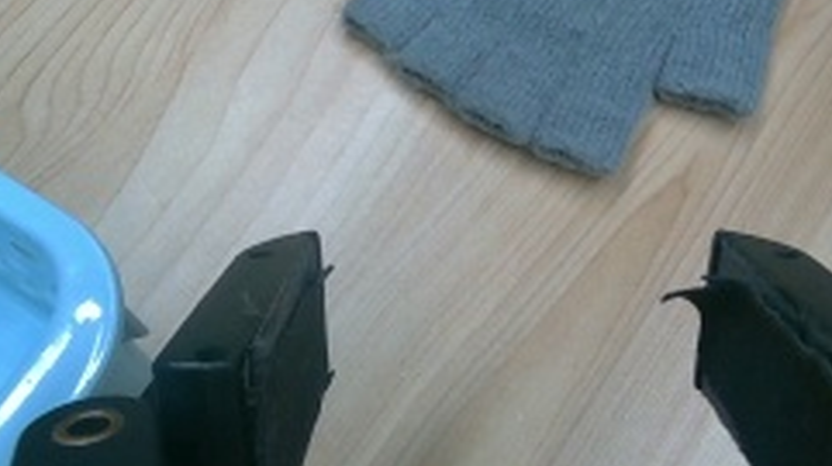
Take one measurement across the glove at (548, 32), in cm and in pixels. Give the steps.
Real span ≈ 12.5 cm
Edge pixels: (353, 32), (771, 32)
Span in the image = 771 - 353 = 418 px
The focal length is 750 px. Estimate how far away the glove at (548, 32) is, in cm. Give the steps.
Distance = focal length × real span / span in the image = 750 × 12.5 / 418 = 22.4 cm
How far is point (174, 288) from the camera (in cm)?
19.0
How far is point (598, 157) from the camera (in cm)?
20.3
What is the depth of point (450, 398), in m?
0.184
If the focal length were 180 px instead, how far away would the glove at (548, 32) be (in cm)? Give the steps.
Distance = focal length × real span / span in the image = 180 × 12.5 / 418 = 5.4 cm
